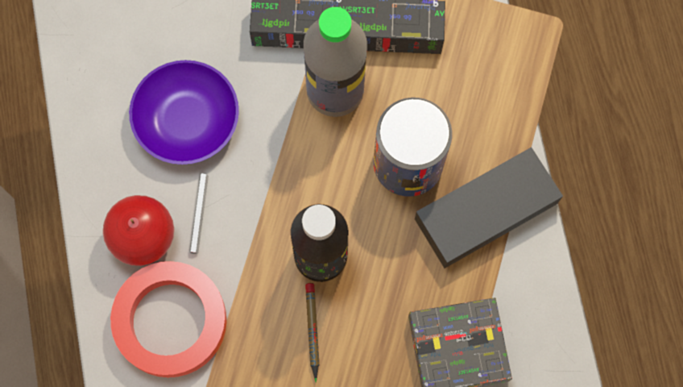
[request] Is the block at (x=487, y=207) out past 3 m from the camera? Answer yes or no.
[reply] No.
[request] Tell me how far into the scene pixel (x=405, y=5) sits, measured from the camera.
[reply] The depth is 1.28 m.
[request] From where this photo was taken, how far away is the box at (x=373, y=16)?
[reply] Maybe 1.28 m.
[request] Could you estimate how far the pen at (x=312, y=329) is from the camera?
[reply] The camera is 1.23 m from the pen at (x=312, y=329).
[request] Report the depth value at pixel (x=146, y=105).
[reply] 1.29 m or so.
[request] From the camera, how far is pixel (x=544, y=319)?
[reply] Roughly 1.24 m from the viewpoint.
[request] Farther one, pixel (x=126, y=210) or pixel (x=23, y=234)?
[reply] The farther one is pixel (x=23, y=234).
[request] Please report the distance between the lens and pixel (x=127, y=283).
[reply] Depth: 1.22 m.
